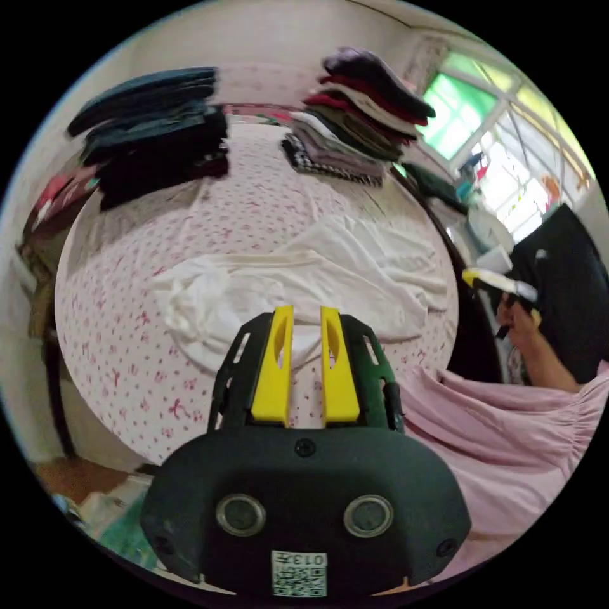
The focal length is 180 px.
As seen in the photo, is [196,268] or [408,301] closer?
[196,268]

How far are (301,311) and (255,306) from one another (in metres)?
0.070

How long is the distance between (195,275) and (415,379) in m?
0.428

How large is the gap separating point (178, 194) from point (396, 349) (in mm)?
581

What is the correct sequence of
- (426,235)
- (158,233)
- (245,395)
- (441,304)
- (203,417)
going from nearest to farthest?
(245,395) → (203,417) → (158,233) → (441,304) → (426,235)

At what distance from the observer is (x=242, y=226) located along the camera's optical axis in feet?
1.017

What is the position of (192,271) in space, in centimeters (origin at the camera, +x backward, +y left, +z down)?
(-25.1, 18.6, -6.2)

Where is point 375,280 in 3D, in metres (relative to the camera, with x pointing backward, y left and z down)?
(-0.349, -0.140, -0.061)

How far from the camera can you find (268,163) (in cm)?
43.0

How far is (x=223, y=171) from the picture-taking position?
34.5 cm

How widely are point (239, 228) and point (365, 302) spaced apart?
0.902 ft

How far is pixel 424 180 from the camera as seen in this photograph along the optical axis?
57.1cm

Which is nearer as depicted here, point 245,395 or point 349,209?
point 245,395

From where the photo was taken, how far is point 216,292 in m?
0.251

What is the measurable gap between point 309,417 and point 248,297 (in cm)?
19.4

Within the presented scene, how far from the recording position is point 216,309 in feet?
0.795

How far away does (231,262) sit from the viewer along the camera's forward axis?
0.905 ft

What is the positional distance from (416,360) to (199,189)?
23.90 inches

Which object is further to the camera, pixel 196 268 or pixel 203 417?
pixel 196 268

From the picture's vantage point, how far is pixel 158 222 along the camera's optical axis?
0.860 ft

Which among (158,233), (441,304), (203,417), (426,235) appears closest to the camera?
(203,417)

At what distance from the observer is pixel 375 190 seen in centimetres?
54.0

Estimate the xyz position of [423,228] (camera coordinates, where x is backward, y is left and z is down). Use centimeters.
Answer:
(-54.0, -43.2, -30.2)
